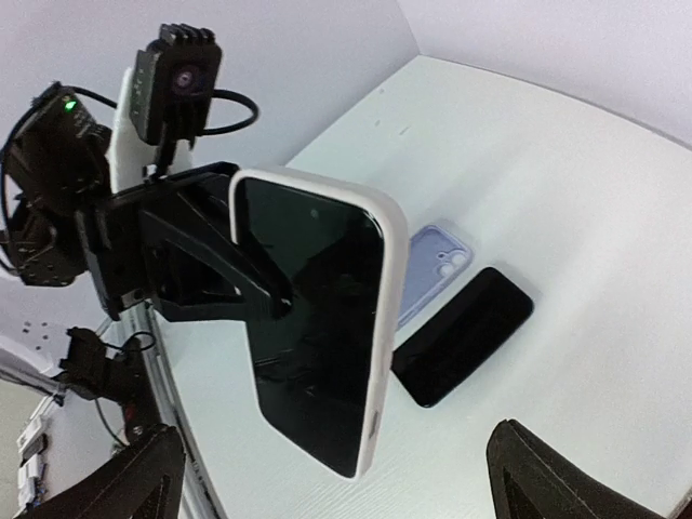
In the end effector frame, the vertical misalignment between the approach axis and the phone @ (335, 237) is 1.7in up.
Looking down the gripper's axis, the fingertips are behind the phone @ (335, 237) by 1.9in.
